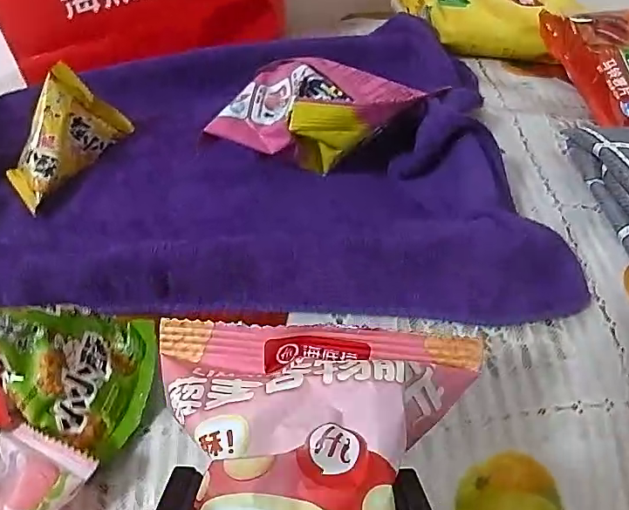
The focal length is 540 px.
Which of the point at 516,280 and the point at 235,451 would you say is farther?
the point at 516,280

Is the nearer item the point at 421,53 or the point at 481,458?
the point at 481,458

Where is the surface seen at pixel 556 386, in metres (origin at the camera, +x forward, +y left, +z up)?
(0.194, -0.096, -0.049)

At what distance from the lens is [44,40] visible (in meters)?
0.38

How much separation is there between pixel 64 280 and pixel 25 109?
0.22 metres

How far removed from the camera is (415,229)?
0.21 m

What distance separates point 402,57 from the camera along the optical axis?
343 mm

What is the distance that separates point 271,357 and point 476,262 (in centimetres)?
12.4

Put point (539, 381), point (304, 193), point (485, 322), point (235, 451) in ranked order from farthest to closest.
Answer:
point (304, 193)
point (485, 322)
point (539, 381)
point (235, 451)

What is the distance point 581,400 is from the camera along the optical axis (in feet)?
0.62

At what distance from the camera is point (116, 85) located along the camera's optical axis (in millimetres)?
364

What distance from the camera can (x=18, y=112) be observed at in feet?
1.19

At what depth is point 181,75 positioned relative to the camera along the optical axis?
0.36m

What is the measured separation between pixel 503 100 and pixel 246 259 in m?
0.23

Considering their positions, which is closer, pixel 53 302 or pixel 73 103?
pixel 53 302

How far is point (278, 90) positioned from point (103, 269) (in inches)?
5.06

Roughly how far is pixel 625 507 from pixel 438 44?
289mm

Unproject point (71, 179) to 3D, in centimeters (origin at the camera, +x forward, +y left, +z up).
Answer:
(31.6, 15.2, 5.2)

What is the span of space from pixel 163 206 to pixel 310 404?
0.693ft

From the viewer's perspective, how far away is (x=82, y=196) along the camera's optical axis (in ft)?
0.99

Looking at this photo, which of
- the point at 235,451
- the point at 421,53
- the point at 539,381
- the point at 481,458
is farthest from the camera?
the point at 421,53

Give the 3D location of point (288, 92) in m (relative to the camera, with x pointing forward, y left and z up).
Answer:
(0.271, 0.013, 0.085)

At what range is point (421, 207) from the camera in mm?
261
